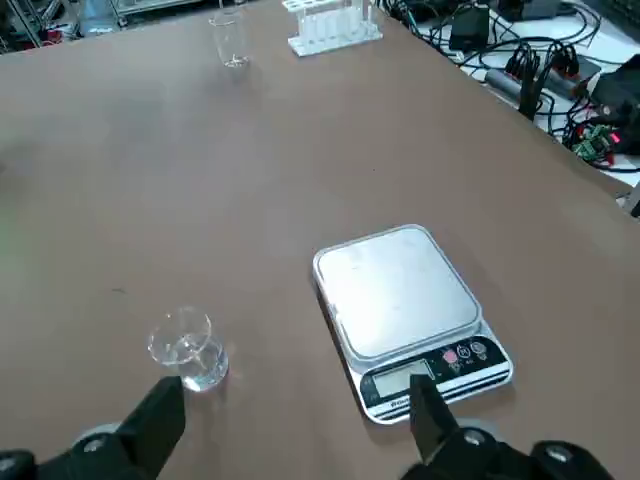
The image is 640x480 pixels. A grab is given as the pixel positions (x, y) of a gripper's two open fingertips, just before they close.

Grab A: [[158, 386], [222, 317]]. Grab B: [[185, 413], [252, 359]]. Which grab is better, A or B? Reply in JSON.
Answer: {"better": "A", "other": "misses"}

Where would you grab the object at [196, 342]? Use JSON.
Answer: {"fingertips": [[154, 378], [225, 326]]}

